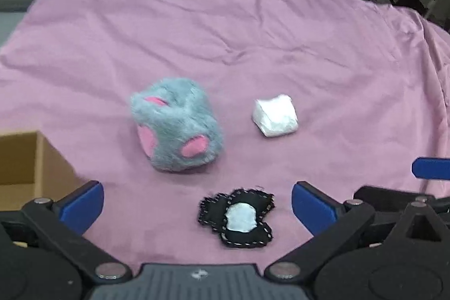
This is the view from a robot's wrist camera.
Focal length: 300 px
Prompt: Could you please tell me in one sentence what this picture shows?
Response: A black gripper with blue pads is held over a pinkish-purple cloth with a fuzzy grey-blue and pink plush item, a small white lump, a black item with pale stitching, and part of a cardboard box on it.

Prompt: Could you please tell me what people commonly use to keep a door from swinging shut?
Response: A doorstop

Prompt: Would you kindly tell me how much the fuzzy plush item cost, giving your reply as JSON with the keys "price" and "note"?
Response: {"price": null, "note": "The photo doesn't show what the plush item cost, so I can't tell."}

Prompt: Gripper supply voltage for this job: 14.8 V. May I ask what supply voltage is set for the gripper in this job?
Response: 14.8 V

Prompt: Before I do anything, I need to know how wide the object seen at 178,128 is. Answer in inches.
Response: 3.0 inches

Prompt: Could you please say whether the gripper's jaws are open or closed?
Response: The gripper's jaws are open.

